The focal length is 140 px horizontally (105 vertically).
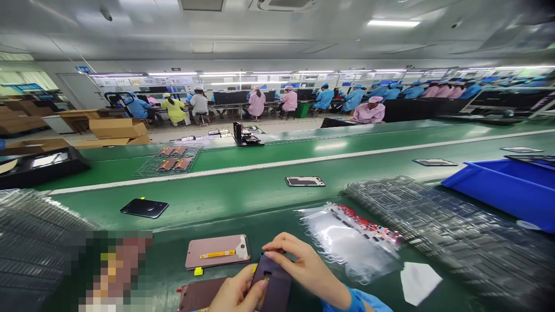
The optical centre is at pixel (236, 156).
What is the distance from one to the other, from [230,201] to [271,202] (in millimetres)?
159

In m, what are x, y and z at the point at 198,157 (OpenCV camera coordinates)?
(-0.243, 0.005, 0.866)

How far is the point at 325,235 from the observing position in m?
0.393

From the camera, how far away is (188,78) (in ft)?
11.745

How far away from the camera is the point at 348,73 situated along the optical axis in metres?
4.393

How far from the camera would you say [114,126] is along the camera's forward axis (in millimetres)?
1847

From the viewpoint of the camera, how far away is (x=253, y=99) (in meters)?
3.885

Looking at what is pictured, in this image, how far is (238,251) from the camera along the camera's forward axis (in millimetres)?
355

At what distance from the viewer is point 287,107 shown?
449.5cm

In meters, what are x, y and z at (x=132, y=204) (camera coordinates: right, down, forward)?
(-0.409, 0.248, 0.538)

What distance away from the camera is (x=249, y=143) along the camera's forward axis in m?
1.051

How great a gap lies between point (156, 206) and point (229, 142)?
2.516ft

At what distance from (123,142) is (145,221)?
6.141 feet

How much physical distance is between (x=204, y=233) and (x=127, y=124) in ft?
7.199

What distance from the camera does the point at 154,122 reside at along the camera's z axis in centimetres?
476.4

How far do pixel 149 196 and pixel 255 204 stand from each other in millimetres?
445

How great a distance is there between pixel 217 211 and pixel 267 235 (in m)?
0.187

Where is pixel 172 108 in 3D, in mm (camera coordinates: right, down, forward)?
(-1749, -1772, 3714)
